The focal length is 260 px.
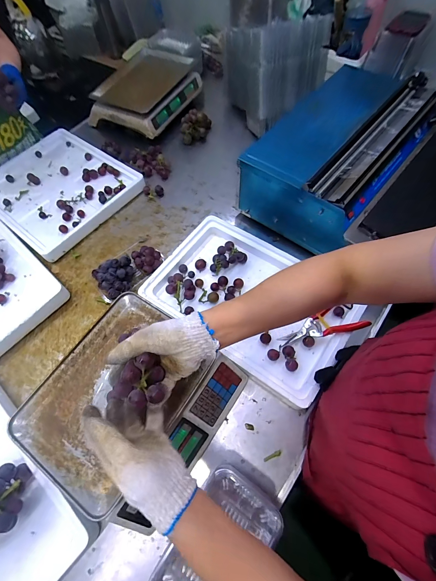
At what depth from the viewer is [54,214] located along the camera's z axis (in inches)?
31.73

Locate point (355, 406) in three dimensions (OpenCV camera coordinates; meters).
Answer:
(0.166, 0.144, 0.320)

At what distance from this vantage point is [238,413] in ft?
1.742

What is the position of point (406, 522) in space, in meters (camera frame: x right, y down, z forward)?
(0.151, 0.188, 0.205)

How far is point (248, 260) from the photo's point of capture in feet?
2.356

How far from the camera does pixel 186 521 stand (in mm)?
233

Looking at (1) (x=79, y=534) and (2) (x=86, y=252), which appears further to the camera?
(2) (x=86, y=252)

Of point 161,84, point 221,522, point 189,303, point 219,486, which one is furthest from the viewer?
point 161,84

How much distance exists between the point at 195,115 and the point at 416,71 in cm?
73.7

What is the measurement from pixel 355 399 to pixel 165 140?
1002 mm

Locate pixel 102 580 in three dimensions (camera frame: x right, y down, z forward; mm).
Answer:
(-201, 503, 399)

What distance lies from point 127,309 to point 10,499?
389 millimetres

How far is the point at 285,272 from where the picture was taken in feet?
1.205

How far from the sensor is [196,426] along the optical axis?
473 millimetres

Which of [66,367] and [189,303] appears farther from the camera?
[189,303]

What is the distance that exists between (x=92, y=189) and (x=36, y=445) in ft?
2.452

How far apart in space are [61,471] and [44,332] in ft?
1.170

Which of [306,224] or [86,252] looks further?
[86,252]

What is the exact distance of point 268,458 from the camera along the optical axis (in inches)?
19.12

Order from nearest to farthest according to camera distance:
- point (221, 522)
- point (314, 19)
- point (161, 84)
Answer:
1. point (221, 522)
2. point (314, 19)
3. point (161, 84)

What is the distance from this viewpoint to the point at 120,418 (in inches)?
13.22

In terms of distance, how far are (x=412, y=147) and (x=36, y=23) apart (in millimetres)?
1893

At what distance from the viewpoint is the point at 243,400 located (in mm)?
544
